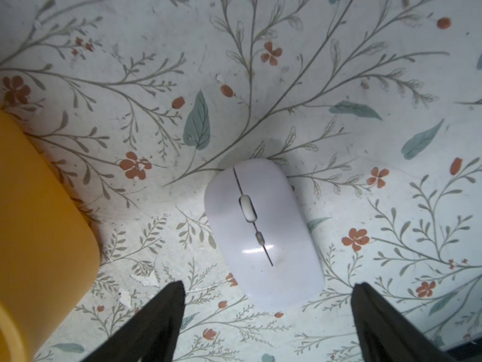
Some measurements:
Q: Width across the mouse at [264, 240], please. (in centimeters) Roughly is fine. Reply in plain English.
A: 6 cm, roughly.
Q: Guess the length of the mouse at [264, 240]. (in centimeters) Roughly is fine. Reply in plain English.
A: close to 11 cm
Q: What's the camera depth reading for the mouse at [264, 240] (centimeters)? Roughly is fine. Reply in plain English.
A: Approximately 13 cm.
